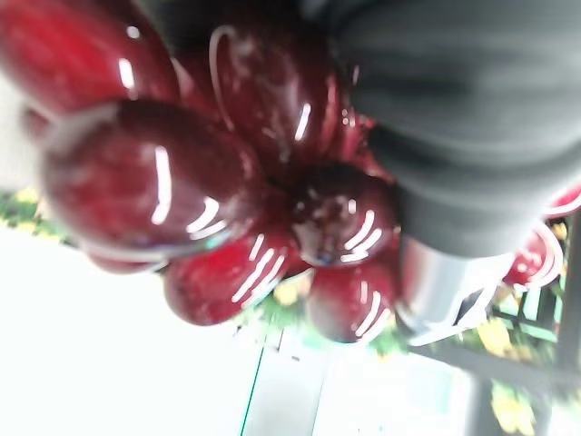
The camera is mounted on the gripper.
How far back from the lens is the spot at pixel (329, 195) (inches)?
2.7 inches
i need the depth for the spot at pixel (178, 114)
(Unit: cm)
5.5 centimetres
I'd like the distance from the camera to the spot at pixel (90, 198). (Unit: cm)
5.1 centimetres
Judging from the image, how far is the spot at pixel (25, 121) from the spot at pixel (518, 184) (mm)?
111 millimetres
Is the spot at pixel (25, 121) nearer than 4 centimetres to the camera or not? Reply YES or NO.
NO
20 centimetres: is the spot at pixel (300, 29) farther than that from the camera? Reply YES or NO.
NO
